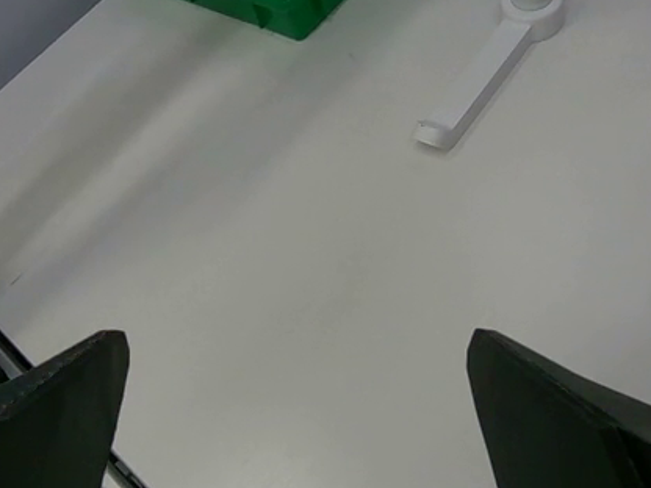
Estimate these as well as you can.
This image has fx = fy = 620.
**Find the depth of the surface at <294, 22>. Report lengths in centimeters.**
64.9 centimeters

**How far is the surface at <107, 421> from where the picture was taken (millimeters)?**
134 millimeters

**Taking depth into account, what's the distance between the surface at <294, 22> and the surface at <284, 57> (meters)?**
0.037 meters

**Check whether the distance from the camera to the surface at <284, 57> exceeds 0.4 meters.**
yes

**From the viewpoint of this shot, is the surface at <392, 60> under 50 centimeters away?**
no

